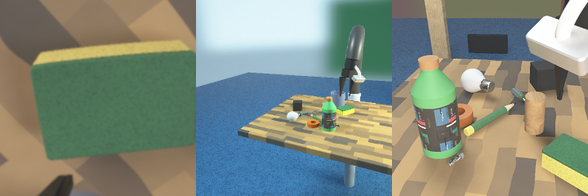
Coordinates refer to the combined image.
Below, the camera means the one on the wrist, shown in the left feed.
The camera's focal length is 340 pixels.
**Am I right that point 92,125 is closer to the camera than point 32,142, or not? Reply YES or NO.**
YES

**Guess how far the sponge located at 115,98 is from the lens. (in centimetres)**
18.6 cm

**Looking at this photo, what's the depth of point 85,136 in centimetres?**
19.4 cm

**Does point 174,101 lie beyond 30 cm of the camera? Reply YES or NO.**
NO

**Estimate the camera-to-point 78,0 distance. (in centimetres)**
20.0 cm

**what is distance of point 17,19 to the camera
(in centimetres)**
20.3 cm

